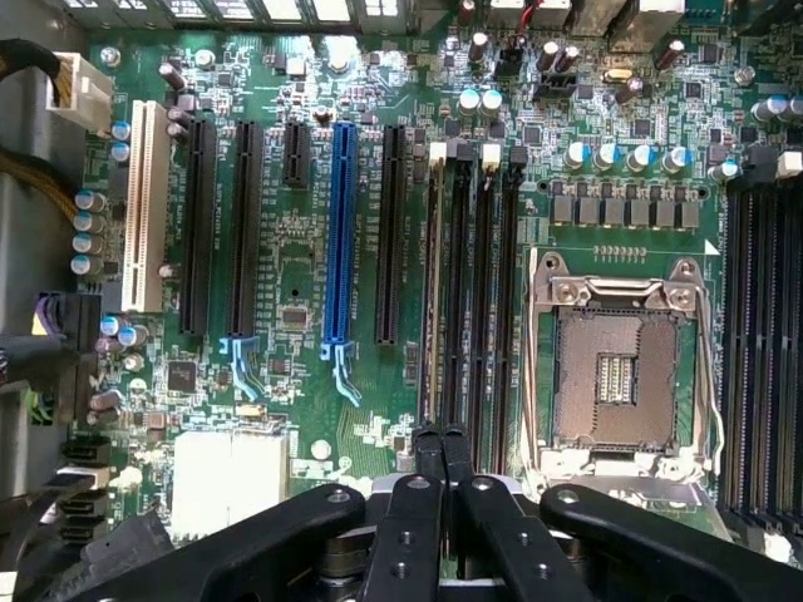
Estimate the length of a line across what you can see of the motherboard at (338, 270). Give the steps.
Physical size ≈ 27.0 cm
Opposite edges: (74, 270), (725, 270)
Size in the image = 725 − 74 = 651 px
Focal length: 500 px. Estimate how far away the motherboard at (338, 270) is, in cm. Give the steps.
Distance = focal length × physical size / size in the image = 500 × 27.0 / 651 = 20.7 cm
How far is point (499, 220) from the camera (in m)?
0.205
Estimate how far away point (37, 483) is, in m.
0.203
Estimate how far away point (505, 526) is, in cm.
9.2
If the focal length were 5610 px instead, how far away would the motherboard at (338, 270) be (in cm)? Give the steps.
Distance = focal length × physical size / size in the image = 5610 × 27.0 / 651 = 232.7 cm
